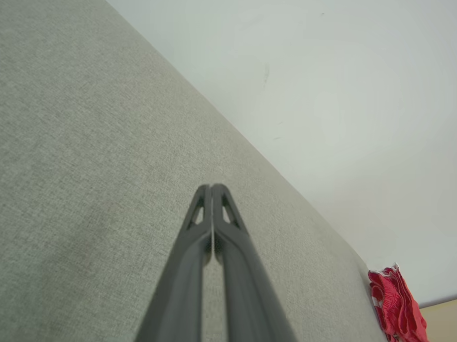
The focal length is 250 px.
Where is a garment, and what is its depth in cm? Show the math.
Location: (397, 304)
Opposite edges: (376, 313), (415, 300)
Size in pixels = sqrt((415 - 376)^2 + (313 - 300)^2) = 41 px
Actual size: about 7.1 cm
Depth = focal length * actual size / size in pixels = 250 * 7.1 / 41 = 43.3 cm
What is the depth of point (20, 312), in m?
0.106
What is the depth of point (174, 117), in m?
0.278
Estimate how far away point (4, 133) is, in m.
0.140
